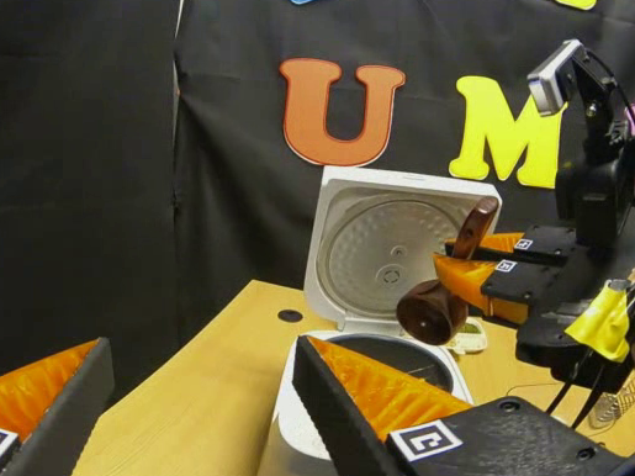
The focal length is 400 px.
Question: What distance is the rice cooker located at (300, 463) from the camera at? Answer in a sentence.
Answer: It's roughly 295 millimetres from the lens.

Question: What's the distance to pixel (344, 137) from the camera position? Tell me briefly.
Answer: Somewhere near 962 millimetres.

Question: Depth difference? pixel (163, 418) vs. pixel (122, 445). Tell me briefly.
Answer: 70 millimetres behind.

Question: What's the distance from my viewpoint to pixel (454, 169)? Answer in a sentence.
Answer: I'd say 960 millimetres.

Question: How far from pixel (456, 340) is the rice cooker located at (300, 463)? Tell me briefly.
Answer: roughly 564 millimetres

